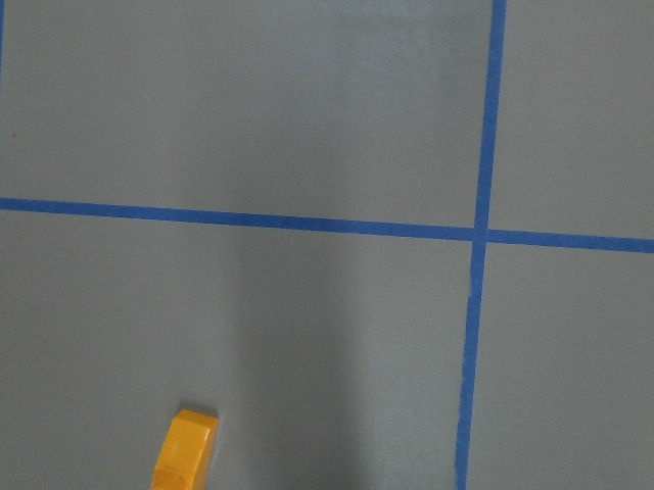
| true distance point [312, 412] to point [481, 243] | 18.6 cm |
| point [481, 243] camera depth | 35.5 cm |
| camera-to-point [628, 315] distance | 34.7 cm |
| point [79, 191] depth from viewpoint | 38.7 cm |
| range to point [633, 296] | 34.6 cm |
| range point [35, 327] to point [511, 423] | 39.2 cm |
